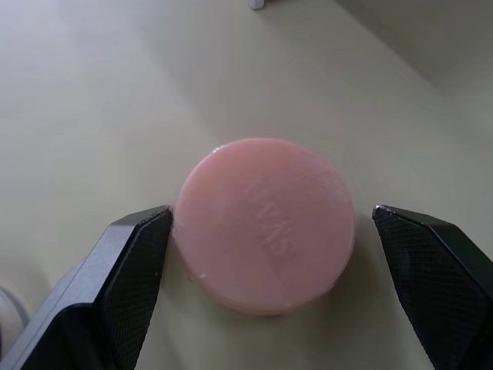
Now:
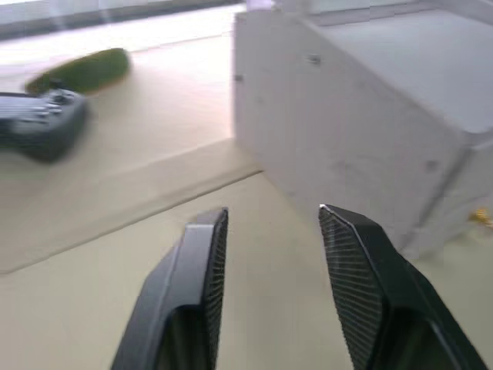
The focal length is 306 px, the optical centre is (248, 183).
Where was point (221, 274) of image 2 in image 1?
on the gripper
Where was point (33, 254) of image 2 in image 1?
out of view
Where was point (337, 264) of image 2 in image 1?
on the gripper
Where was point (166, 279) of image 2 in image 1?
on the gripper
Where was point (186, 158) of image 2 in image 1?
out of view
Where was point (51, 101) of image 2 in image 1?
out of view
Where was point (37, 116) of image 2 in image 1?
out of view
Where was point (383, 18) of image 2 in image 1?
out of view
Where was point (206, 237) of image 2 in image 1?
on the gripper
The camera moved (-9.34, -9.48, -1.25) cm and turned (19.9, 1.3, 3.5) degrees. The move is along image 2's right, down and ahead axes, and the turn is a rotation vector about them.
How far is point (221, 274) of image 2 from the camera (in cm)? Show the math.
Same point in image 1: it moves with the camera, so can't triangulate
Estimated depth ~ 7.4 cm
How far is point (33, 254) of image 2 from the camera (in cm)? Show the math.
Same point in image 1: out of view, so can't triangulate
Estimated depth ~ 21.5 cm
